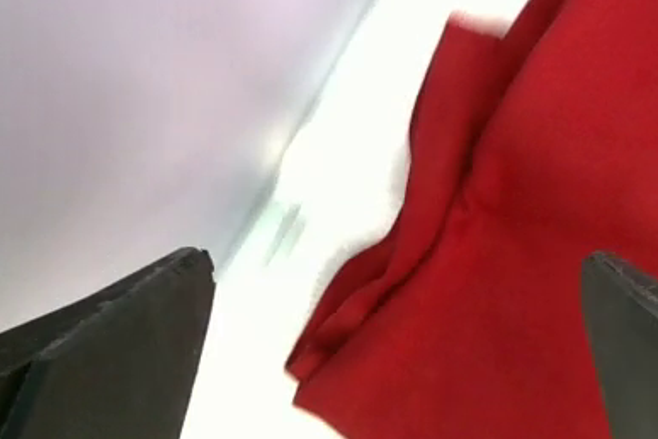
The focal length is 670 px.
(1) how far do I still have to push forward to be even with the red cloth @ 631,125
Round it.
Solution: 0.12 metres
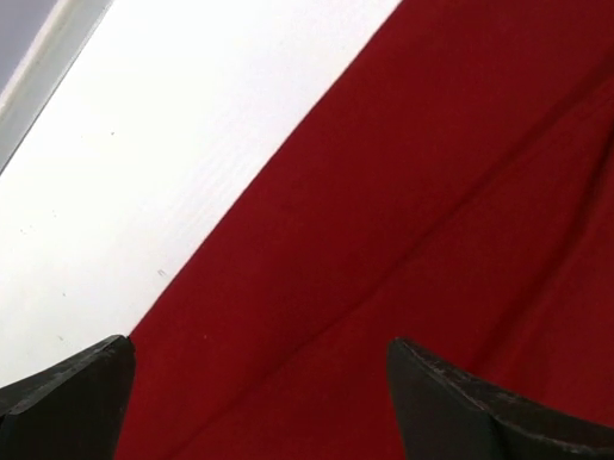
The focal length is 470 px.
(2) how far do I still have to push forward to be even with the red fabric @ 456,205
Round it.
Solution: 0.08 metres
